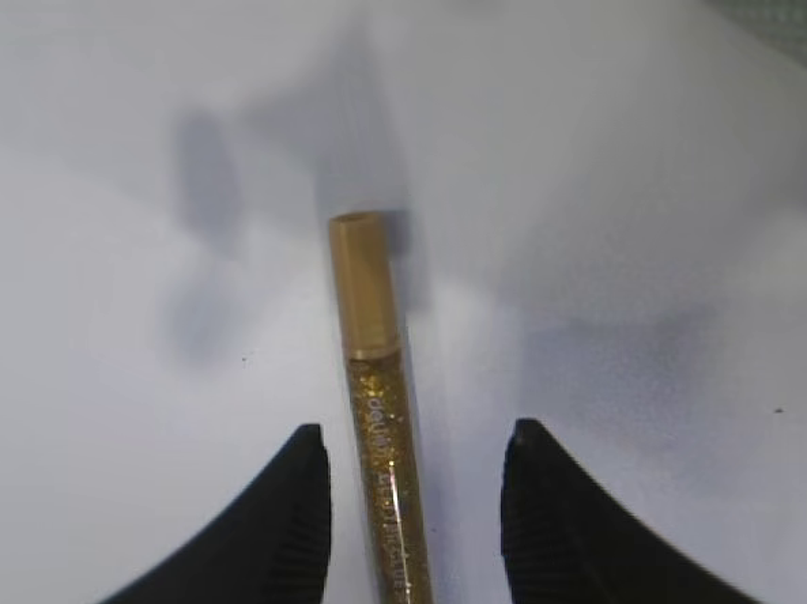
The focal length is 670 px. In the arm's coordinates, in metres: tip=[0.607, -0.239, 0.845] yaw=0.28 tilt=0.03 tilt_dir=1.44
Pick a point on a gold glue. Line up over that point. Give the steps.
Gold glue: pixel (383, 450)
Going straight down, the gripper lands at: (407, 342)
Offset right in the picture ≈ -0.006 m
Offset up in the picture ≈ -0.025 m
Picture right, in the arm's axes = (cos(yaw), sin(yaw)) = (cos(0.28), sin(0.28)) = (0.961, 0.276)
Picture up, in the arm's axes = (-sin(yaw), cos(yaw)) = (-0.276, 0.961)
Move = offset right * picture right + offset up * picture up = -0.006 * (0.961, 0.276) + (-0.025) * (-0.276, 0.961) = (0.001, -0.026) m
Target = tip + move = (0.607, -0.239) + (0.001, -0.026) = (0.608, -0.265) m
Distance to move = sqrt(0.001^2 + (-0.026)^2) = 0.026 m
Lined up already (within 0.02 m)? 0.026 >= 0.02, so no
